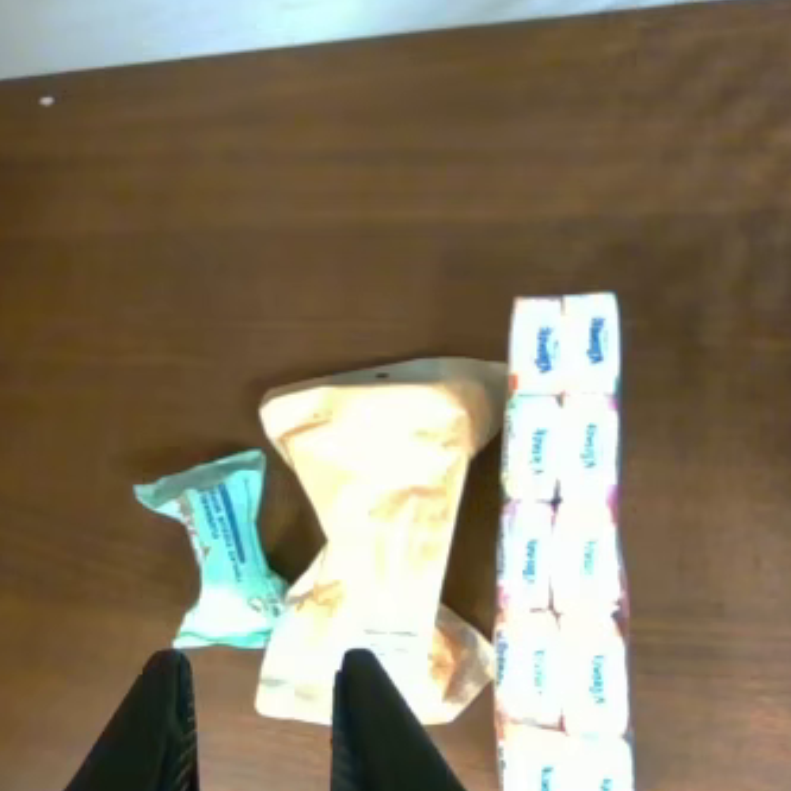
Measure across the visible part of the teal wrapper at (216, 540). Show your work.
Actual size ≈ 11.3 cm
Edge pixels: (198, 467), (244, 646)
Apparent size = sqrt((244 - 198)^2 + (646 - 467)^2) = 185 px
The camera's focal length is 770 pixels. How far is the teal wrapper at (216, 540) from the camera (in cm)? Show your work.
Distance = focal length * actual size / apparent size = 770 * 11.3 / 185 = 47.0 cm
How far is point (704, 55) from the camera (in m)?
0.485
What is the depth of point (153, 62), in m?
0.619
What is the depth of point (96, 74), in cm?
63.3
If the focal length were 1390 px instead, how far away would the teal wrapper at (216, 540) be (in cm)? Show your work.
Distance = focal length * actual size / apparent size = 1390 * 11.3 / 185 = 84.9 cm
